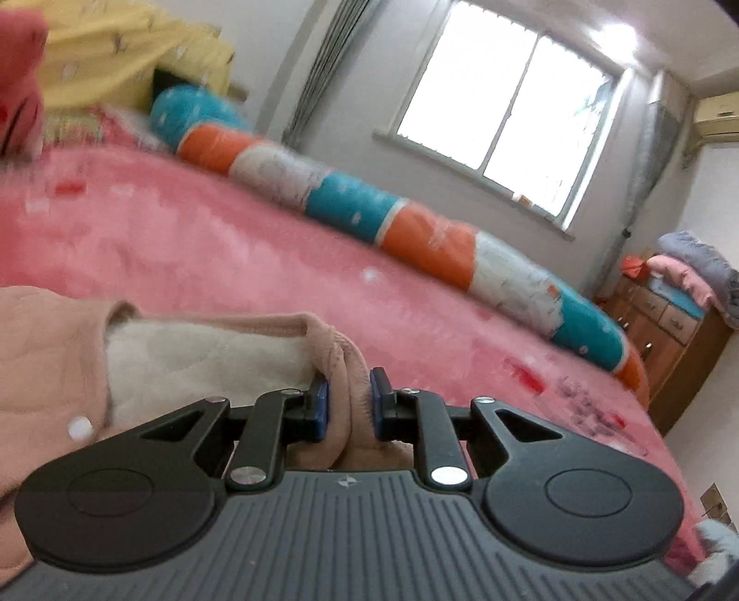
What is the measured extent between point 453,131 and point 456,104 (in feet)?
0.671

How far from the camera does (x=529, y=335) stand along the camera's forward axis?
31.62 inches

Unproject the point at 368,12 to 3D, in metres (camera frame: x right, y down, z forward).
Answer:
(0.095, -1.936, 1.771)

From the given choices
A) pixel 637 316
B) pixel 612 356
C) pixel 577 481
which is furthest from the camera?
pixel 637 316

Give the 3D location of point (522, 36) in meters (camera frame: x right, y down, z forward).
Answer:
(1.210, -1.836, 1.707)

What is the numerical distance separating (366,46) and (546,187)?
1615 millimetres

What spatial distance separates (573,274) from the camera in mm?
2009

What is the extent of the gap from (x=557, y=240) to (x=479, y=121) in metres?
0.984

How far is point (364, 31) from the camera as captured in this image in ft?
6.158

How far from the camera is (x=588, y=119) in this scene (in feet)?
5.827

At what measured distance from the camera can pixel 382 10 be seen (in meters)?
1.802

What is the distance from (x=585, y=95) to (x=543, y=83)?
343 millimetres

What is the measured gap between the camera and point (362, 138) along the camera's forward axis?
2.151 meters

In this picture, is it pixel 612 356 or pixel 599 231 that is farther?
pixel 599 231

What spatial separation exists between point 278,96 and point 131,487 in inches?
96.11

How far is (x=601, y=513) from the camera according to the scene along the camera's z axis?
3.6 cm

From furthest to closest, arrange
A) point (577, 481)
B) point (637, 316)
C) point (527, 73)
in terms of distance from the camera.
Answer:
point (527, 73) → point (637, 316) → point (577, 481)

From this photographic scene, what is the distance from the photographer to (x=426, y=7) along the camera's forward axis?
68.69 inches

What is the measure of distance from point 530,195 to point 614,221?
0.654 meters

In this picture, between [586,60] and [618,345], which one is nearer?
[618,345]

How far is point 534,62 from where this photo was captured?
176.5 centimetres

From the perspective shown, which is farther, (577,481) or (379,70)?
(379,70)

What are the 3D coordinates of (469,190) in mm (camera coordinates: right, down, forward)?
(758, -658, 2081)
